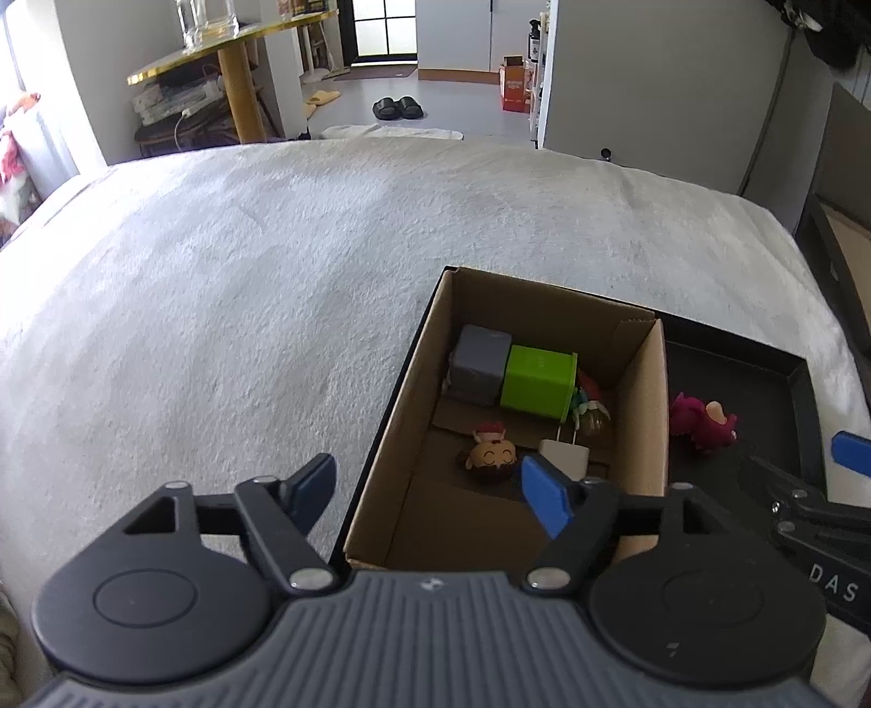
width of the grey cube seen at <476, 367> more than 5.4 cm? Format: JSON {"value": false}
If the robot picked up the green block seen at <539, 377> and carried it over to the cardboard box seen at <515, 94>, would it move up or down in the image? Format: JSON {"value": "up"}
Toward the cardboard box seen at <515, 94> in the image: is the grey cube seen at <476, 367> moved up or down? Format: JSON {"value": "up"}
